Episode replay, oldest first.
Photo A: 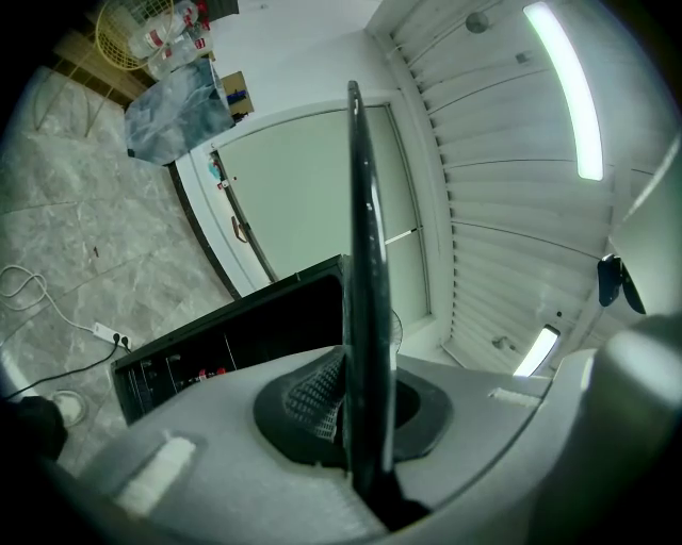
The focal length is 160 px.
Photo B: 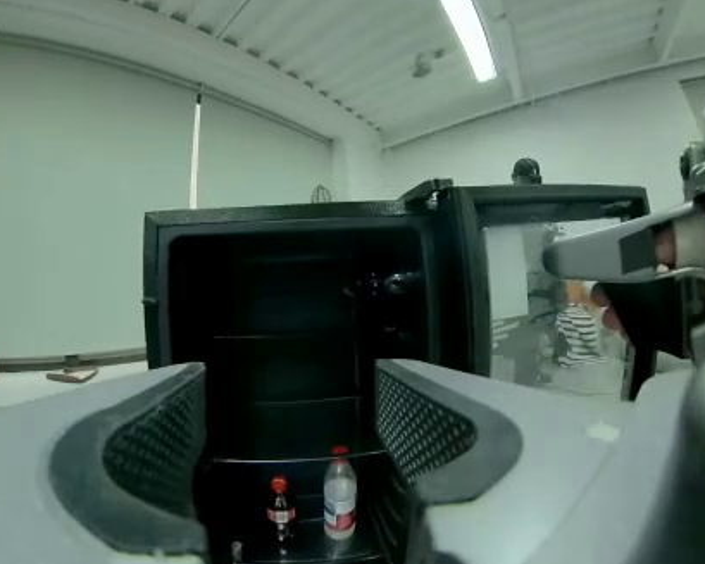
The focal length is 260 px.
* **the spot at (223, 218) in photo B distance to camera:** 0.9 ft.
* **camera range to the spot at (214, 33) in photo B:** 4.3 ft.
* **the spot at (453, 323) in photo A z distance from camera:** 9.1 ft.
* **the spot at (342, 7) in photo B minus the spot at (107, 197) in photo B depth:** 0.8 ft.
